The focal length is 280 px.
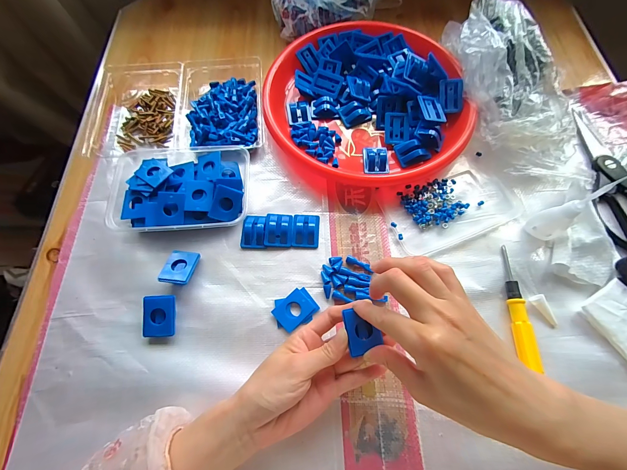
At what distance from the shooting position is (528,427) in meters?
0.186

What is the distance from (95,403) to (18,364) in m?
0.104

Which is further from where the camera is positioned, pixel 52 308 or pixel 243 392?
pixel 52 308

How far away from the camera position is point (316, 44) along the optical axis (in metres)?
0.460

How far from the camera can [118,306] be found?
0.330 metres

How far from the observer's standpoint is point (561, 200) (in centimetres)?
37.9

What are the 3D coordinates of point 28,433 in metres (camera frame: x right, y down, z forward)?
(-0.290, 0.201, 0.288)

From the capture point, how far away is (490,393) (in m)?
0.188

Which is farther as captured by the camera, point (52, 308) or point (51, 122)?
point (51, 122)

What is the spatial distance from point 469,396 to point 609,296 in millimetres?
266

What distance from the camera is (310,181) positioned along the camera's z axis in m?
0.393

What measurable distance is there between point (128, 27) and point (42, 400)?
0.589m

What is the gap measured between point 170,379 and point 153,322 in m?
0.062

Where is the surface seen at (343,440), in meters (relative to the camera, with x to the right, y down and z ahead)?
(0.029, 0.204, 0.281)

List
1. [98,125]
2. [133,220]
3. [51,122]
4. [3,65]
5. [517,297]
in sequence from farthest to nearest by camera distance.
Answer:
[51,122], [3,65], [98,125], [133,220], [517,297]

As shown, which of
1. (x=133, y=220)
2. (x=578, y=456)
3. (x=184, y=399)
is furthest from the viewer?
(x=133, y=220)

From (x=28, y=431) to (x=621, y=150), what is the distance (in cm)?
80.7

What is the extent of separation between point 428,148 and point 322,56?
222 mm

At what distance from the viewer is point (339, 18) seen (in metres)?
0.478

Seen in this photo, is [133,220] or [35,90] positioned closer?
[133,220]

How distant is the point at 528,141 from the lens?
14.65 inches

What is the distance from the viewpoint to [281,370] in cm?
25.1

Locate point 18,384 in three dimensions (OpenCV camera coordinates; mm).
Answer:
(-315, 159, 302)
